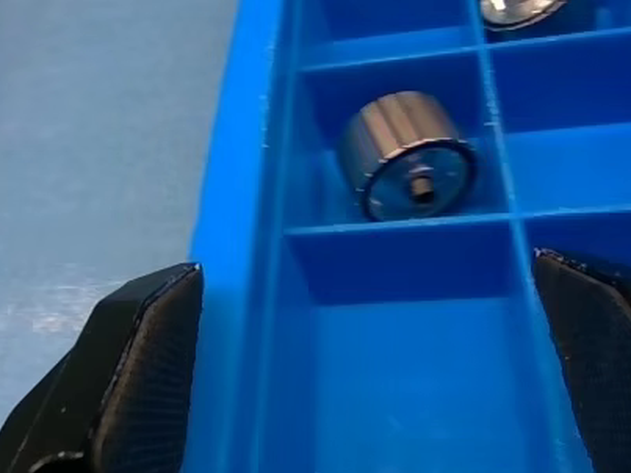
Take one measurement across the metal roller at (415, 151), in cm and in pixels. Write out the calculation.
Real size ≈ 3.1 cm
Endpoints: (350, 185), (457, 131)
Size in the image = √((457 - 350)² + (185 - 131)²) = 120 px
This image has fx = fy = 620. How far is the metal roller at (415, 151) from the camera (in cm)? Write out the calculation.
Distance = focal length · real size / size in the image = 620 · 3.1 / 120 = 16.0 cm
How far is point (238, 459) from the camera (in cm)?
10.1
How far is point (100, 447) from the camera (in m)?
0.062
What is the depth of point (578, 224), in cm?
13.7
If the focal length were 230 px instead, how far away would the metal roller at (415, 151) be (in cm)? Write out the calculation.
Distance = focal length · real size / size in the image = 230 · 3.1 / 120 = 5.9 cm
